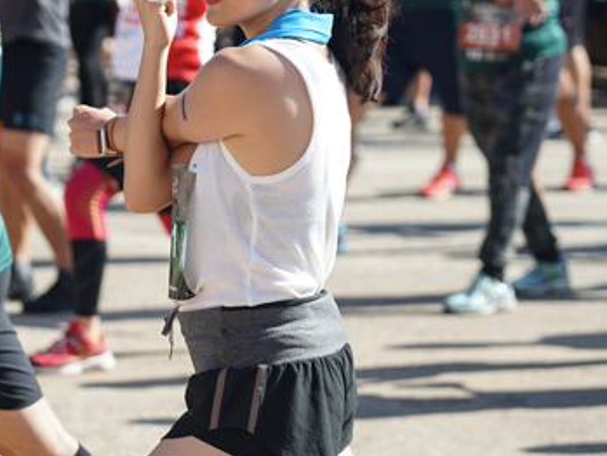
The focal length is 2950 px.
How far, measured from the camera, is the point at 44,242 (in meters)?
17.0

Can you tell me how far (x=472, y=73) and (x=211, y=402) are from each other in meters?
8.56

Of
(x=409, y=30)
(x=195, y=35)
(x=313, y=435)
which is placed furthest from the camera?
(x=409, y=30)

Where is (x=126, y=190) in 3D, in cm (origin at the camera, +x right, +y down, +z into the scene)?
(-35, -7, 577)

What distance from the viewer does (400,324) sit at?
1333cm

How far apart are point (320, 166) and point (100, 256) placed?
635 cm

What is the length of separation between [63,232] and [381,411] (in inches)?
104

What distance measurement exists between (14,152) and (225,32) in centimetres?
342

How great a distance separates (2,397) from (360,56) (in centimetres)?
135

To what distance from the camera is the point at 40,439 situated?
7.06 m

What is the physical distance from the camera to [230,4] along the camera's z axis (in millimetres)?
5749

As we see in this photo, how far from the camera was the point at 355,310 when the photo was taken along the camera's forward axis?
45.1 ft

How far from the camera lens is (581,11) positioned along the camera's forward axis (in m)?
19.0

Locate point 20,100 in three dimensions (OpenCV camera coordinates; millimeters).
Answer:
(-1250, -563, 12982)

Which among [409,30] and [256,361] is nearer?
[256,361]

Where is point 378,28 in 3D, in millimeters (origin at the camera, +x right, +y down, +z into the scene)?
(158, -420, 6230)

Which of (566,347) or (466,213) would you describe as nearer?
(566,347)

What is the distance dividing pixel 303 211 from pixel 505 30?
8.15m

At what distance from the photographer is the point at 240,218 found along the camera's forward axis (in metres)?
5.64

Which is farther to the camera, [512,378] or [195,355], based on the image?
[512,378]

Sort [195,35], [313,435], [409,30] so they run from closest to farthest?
1. [313,435]
2. [195,35]
3. [409,30]

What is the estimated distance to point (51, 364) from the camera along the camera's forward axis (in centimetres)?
1175

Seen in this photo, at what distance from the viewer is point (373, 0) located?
6188 millimetres
